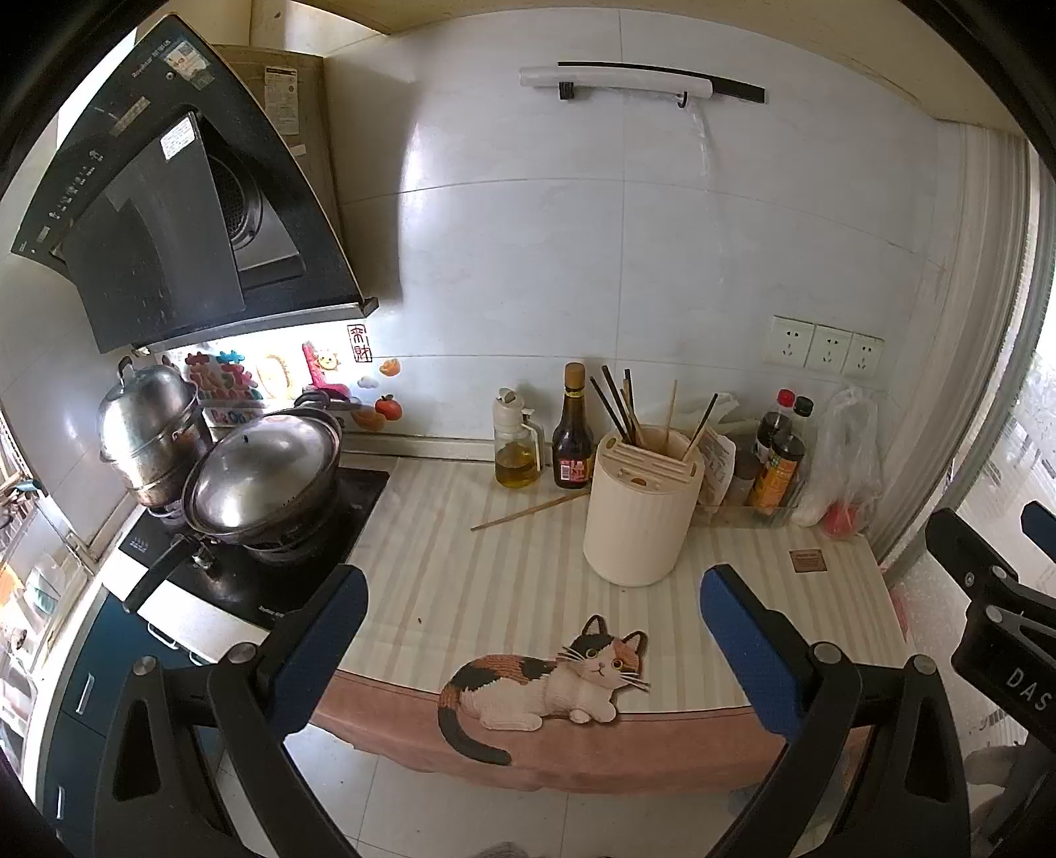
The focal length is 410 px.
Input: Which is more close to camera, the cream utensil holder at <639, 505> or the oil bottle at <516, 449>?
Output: The cream utensil holder is closest.
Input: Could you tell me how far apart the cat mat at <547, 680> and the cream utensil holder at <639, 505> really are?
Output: Estimated: 27.0 cm.
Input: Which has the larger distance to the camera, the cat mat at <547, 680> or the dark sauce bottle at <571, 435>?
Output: The farther one is the dark sauce bottle.
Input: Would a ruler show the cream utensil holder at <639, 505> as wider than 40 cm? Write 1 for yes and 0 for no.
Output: 0
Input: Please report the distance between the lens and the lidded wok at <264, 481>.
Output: 58.9 cm from the camera.
